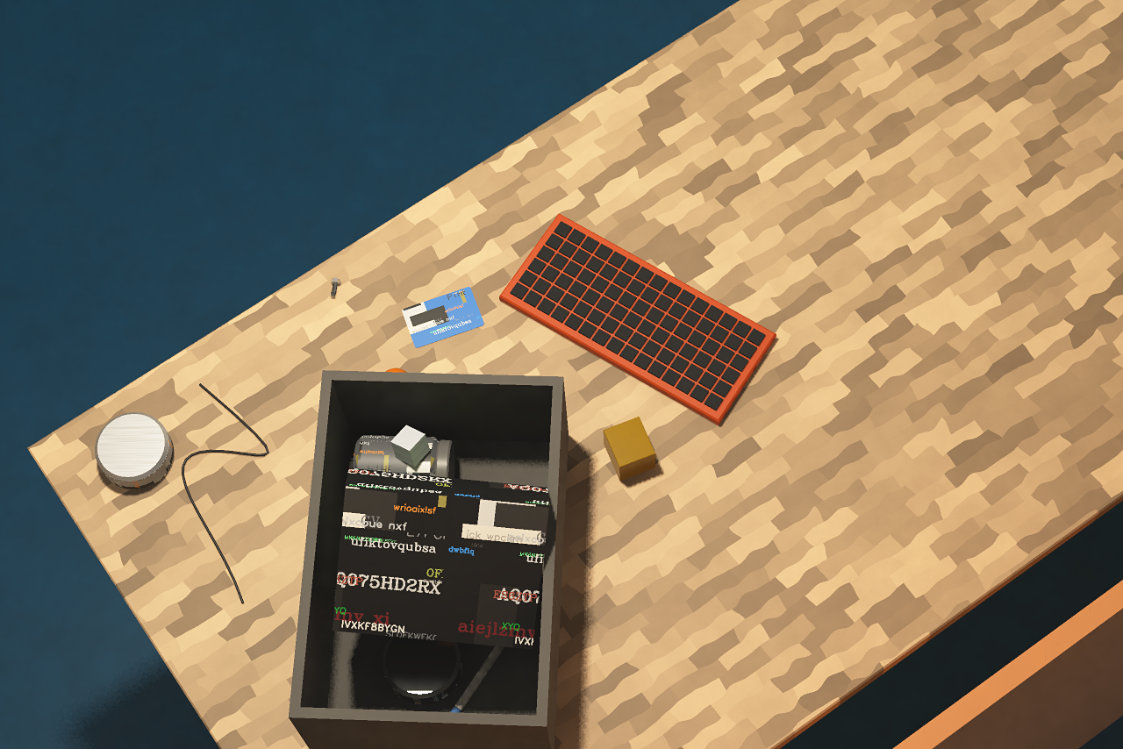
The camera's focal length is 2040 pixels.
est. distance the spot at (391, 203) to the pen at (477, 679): 4.5 ft
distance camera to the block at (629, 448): 7.5 ft
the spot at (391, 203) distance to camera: 11.2 ft
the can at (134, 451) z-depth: 7.6 ft
